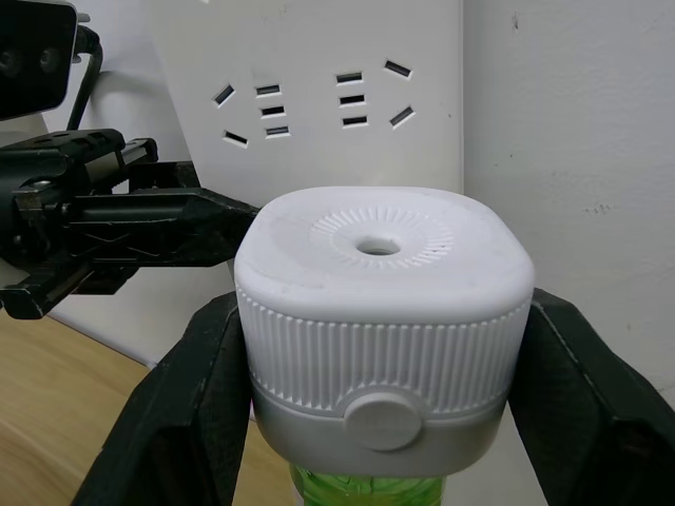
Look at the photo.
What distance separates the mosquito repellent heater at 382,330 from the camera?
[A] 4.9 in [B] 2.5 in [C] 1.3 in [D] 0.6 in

[B] 2.5 in

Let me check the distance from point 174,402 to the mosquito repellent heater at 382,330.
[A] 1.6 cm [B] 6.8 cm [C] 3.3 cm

[C] 3.3 cm

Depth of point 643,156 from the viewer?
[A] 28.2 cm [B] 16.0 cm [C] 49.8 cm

[B] 16.0 cm

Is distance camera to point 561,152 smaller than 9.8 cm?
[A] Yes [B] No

[B] No

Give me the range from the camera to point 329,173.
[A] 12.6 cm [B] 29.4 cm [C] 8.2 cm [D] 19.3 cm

[A] 12.6 cm

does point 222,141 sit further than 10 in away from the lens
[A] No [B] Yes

[A] No

